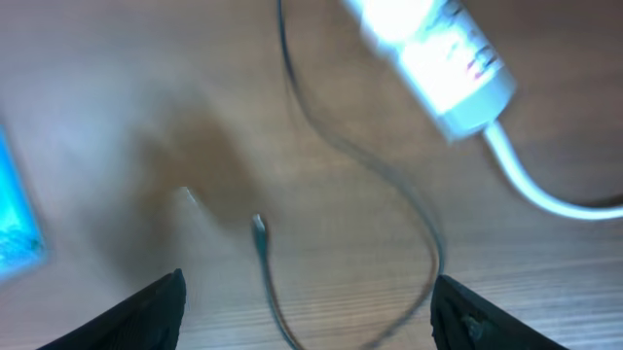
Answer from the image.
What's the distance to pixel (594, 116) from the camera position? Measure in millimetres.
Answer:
298
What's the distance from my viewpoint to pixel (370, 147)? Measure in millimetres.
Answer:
315
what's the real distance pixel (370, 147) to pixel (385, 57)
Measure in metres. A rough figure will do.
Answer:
0.09
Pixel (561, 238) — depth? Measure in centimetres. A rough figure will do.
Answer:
30
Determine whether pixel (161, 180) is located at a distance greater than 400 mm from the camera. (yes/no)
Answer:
no
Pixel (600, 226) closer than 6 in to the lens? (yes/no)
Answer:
no
